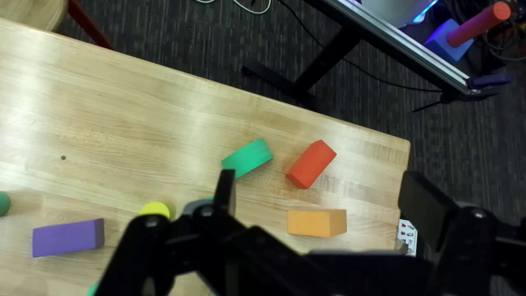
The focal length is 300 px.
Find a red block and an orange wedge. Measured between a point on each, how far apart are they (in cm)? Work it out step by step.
Red block: at (312, 165), depth ≈ 46.9 cm
Orange wedge: at (316, 223), depth ≈ 46.1 cm
Difference in the image plane ≈ 8.9 cm
Depth difference = 46.9 - 46.1 = 0.8 cm
Straight-line distance = sqrt(difference in the image plane^2 + depth difference^2) = sqrt(8.9^2 + 0.8^2) = 8.9 cm
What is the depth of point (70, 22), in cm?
137.0
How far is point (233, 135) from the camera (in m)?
0.494
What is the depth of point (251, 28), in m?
1.565
